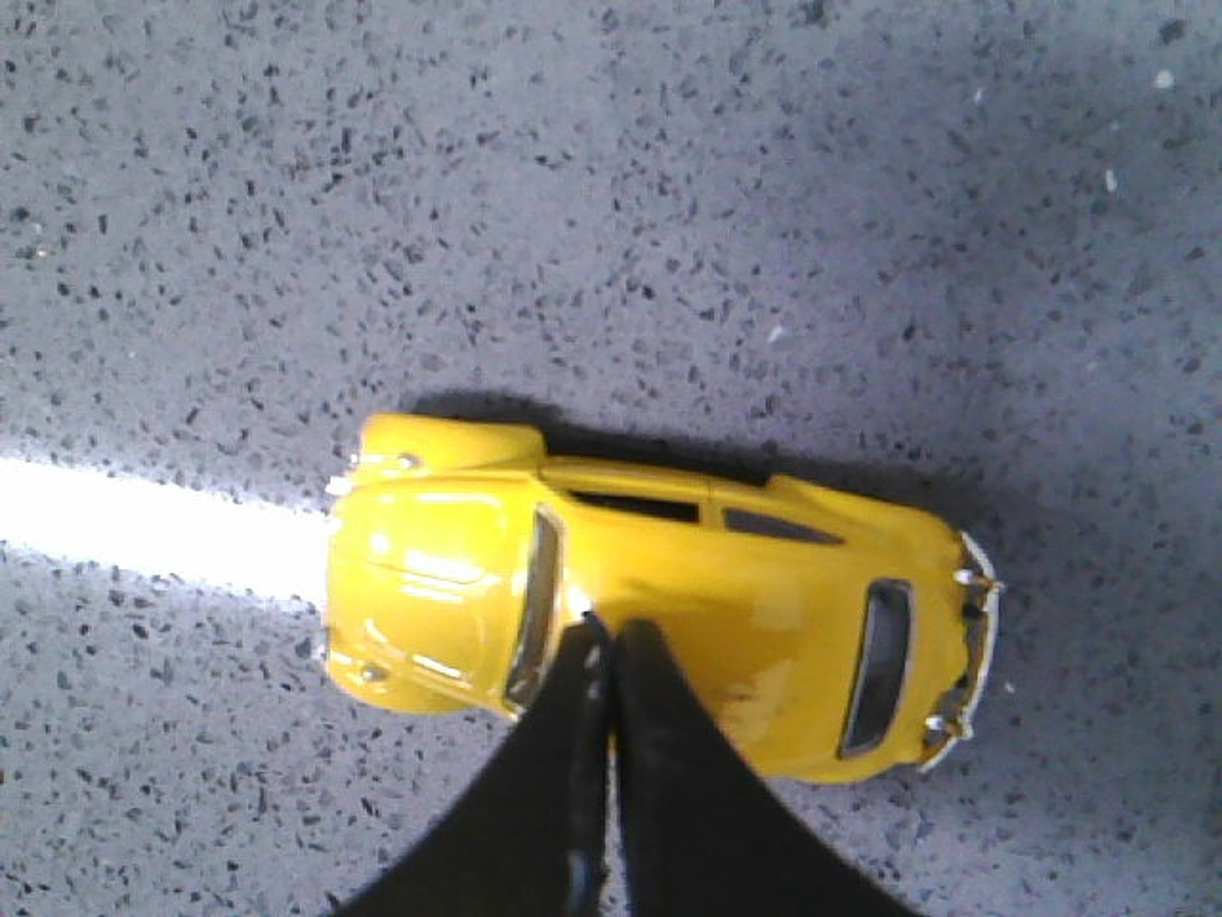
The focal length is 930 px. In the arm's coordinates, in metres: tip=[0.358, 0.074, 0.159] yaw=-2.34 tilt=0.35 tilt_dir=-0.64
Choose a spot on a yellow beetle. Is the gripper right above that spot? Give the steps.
Yellow beetle: at (825, 616)
Where the gripper would land: (634, 615)
Gap right in the image ≈ 0.028 m
Gap up in the image ≈ 0.006 m
Image right, in the arm's axes = (cos(yaw), sin(yaw)) = (cos(-2.34), sin(-2.34)) = (-0.696, -0.718)
Image up, in the arm's axes = (-sin(yaw), cos(yaw)) = (0.718, -0.696)
Move = gap right · image right + gap up · image up = 0.028 · (-0.696, -0.718) + 0.006 · (0.718, -0.696) = (-0.015, -0.024) m
Goal = tip + move = (0.358, 0.074) + (-0.015, -0.024) = (0.343, 0.050) m
Distance to move = √((-0.015)² + (-0.024)²) = 0.028 m
Lined up (within 0.02 m)? 0.028 ≥ 0.02, so no
